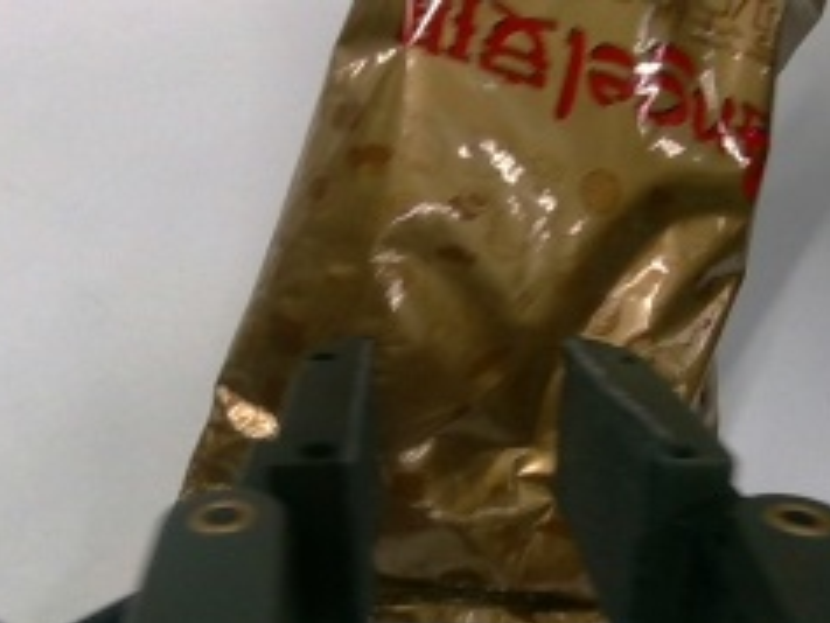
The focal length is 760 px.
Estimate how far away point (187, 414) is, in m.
0.158
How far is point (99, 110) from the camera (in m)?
0.212
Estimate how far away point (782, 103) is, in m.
0.224
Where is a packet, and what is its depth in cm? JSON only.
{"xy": [516, 211], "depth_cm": 11.2}
